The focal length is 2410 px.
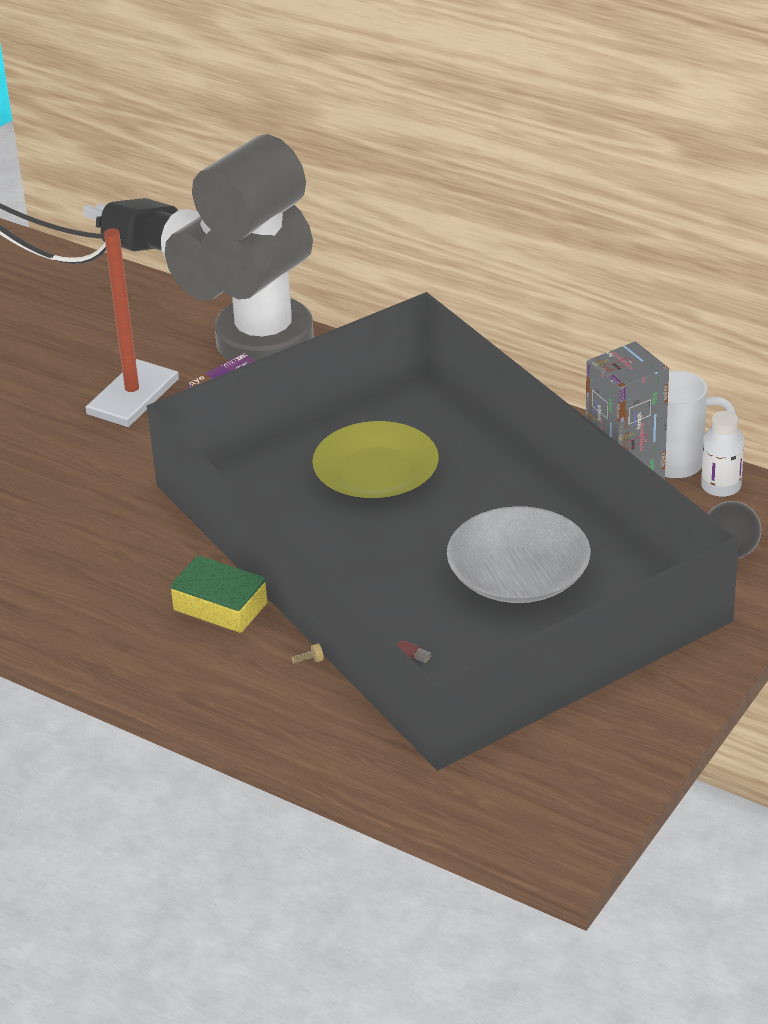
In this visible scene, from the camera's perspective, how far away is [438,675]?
2.631 meters

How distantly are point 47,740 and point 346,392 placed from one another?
3.623 feet

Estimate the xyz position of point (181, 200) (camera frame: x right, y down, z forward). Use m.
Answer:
(-0.305, -0.469, 3.633)

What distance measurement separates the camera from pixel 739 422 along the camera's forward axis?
3278 mm

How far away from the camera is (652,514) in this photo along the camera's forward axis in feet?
8.977

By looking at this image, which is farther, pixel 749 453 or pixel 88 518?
pixel 749 453

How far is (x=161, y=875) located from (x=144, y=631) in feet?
3.278

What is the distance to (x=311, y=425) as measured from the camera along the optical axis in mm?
2996

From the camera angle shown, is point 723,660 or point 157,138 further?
point 157,138

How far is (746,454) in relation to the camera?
330.3 centimetres

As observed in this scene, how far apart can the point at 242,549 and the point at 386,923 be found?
3.173ft

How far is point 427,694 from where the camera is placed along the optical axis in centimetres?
246.7

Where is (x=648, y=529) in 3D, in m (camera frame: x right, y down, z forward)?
(0.302, 0.020, 2.756)

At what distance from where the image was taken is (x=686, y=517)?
105.35 inches

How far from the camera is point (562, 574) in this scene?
2.744 m

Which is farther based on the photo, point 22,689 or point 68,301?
point 22,689

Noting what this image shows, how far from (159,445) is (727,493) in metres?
0.675
